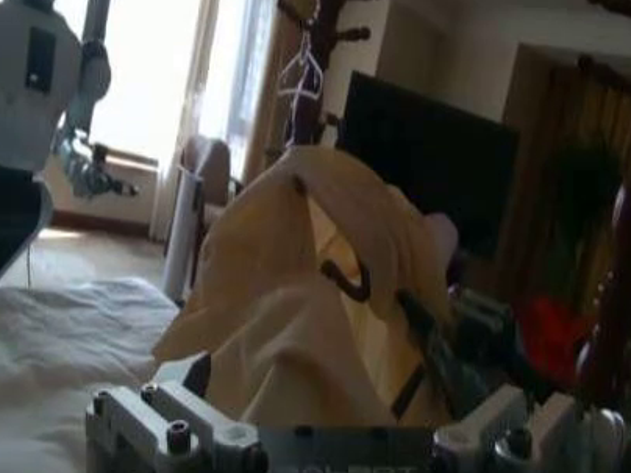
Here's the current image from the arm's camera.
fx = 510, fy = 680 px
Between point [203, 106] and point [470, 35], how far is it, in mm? 2808
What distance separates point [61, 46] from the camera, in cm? 158.9
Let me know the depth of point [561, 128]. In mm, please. 5112
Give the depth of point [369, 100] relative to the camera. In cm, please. 457.6
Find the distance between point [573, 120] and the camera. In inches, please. 198.1
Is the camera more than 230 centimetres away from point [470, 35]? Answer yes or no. yes
